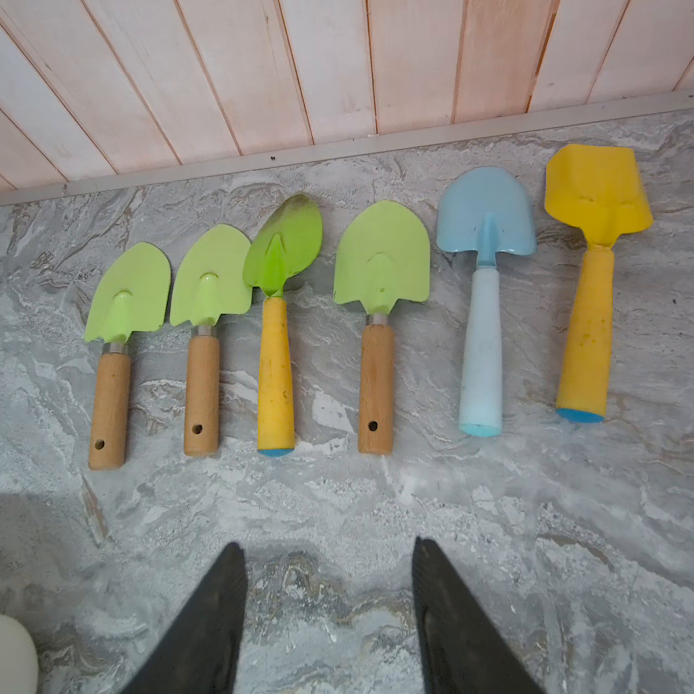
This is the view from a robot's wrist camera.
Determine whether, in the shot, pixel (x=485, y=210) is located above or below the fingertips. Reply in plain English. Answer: Pixel (x=485, y=210) appears above the fingertips in the shot.
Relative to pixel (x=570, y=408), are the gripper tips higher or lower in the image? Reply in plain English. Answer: The gripper tips are lower in the image.
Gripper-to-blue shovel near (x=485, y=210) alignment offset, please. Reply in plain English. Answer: Before approaching the blue shovel near (x=485, y=210), the arm must first move 108 millimetres right and 42 millimetres up.
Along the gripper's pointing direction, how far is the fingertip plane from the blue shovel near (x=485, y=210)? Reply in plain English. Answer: The fingertips would come level with the blue shovel near (x=485, y=210) after a forward move of 232 millimetres.
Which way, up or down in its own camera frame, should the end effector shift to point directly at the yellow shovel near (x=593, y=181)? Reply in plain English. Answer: Per the wrist feed, pointing the jaws at the yellow shovel near (x=593, y=181) needs a move up.
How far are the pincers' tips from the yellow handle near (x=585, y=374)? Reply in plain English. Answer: The yellow handle near (x=585, y=374) sits 201 millimetres from the gripper's fingertips.
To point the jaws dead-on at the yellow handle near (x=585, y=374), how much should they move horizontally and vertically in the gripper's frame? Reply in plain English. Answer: The sideways and vertical offset from the gripper's axis to the yellow handle near (x=585, y=374) is 146 millimetres right and 29 millimetres down.
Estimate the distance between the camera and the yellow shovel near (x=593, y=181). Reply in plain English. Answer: The yellow shovel near (x=593, y=181) appears at a camera distance of 269 millimetres.
